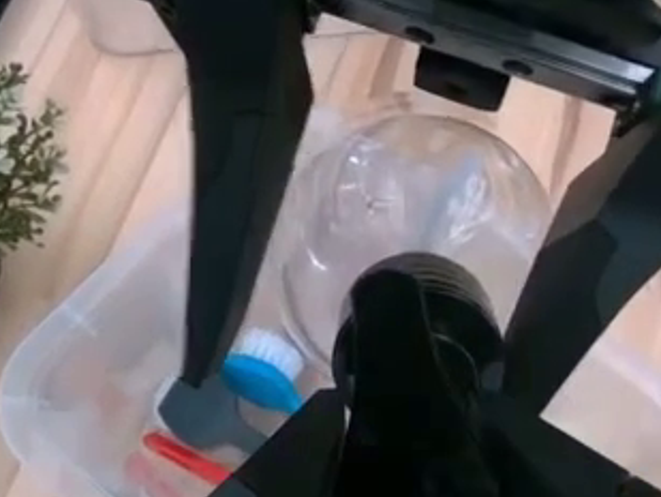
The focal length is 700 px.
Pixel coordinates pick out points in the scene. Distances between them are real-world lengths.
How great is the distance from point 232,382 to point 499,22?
0.937ft

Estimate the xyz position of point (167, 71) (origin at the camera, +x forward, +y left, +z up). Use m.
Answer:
(0.479, 0.109, 0.118)

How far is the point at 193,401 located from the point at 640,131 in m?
0.299

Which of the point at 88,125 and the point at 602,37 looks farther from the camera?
the point at 88,125

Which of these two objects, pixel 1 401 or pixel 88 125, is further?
pixel 88 125

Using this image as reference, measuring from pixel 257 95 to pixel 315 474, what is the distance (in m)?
0.074

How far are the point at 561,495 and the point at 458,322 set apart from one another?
0.157 feet

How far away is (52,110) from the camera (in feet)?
1.053

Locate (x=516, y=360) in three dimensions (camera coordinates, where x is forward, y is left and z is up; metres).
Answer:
(0.124, -0.034, -0.020)

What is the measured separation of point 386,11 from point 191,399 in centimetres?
27.7

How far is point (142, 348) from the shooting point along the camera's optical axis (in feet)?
1.348

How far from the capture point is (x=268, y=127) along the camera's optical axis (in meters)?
0.130

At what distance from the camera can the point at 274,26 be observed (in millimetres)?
120

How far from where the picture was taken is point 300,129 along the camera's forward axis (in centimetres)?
15.4

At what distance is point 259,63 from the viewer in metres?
0.124

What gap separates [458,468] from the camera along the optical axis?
0.276 ft

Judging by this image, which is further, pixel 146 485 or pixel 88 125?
pixel 88 125

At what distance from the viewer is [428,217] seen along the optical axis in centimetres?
14.9

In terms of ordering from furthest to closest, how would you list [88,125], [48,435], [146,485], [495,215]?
[88,125] > [146,485] > [48,435] > [495,215]

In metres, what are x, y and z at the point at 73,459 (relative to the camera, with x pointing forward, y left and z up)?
(0.249, 0.094, -0.077)

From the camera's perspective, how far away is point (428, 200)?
0.491 ft

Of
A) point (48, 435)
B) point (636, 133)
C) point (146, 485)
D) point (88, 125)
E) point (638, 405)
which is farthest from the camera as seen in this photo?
point (88, 125)
